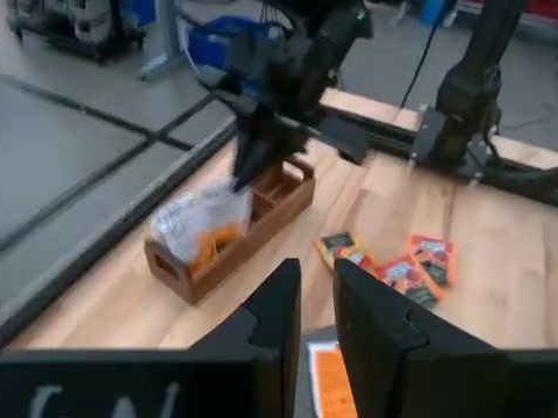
Prompt: fingertips to the packet seen at (401, 272), forward component along the approach axis only?
Response: about 0.336 metres

Prompt: left/right distance from the fingertips to the packet seen at (401, 272)
Response: right 0.141 metres

